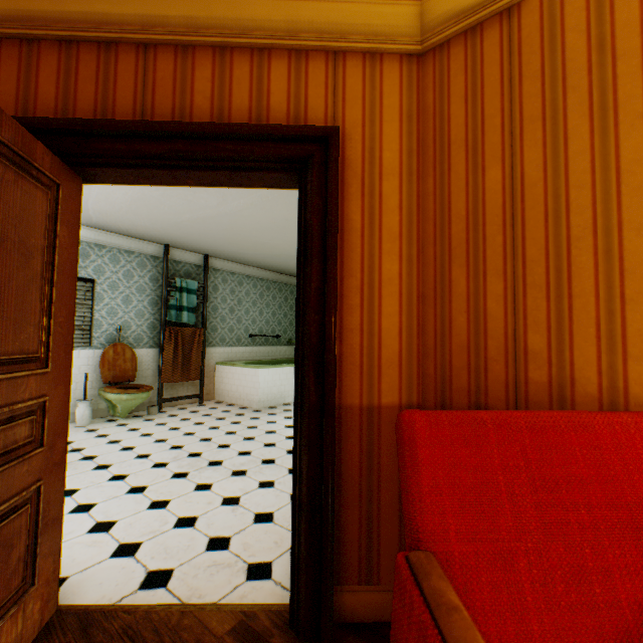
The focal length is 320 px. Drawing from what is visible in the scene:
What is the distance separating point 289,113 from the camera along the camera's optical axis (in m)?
1.74

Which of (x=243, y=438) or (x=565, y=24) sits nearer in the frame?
(x=565, y=24)

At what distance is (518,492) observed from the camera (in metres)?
0.90

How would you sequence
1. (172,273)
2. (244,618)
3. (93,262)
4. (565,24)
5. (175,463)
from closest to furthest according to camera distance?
(565,24), (244,618), (175,463), (93,262), (172,273)

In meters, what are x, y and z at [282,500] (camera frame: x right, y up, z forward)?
(-0.33, -1.54, 2.77)

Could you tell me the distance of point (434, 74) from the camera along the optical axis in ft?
5.67

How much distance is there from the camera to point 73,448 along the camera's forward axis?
13.0 ft

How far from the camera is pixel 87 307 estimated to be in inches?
214

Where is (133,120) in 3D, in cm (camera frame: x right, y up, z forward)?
(-101, 108, 172)

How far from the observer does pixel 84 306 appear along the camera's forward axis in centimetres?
537

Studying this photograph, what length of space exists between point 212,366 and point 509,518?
7053 millimetres

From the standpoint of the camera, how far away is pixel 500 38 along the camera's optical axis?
1.54 m

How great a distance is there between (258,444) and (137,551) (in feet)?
7.13

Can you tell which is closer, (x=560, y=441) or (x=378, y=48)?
(x=560, y=441)

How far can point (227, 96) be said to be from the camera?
174cm

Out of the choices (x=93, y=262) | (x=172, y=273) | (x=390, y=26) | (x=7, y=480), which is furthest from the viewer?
(x=172, y=273)

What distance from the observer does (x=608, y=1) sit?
130 cm

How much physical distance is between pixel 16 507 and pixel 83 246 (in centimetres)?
522

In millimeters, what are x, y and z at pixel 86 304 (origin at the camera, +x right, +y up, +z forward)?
(-3948, 279, 5410)

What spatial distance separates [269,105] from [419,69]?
85 cm

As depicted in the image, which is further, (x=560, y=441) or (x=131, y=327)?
(x=131, y=327)

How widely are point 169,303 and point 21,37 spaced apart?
495 cm

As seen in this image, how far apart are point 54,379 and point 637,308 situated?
2538 mm
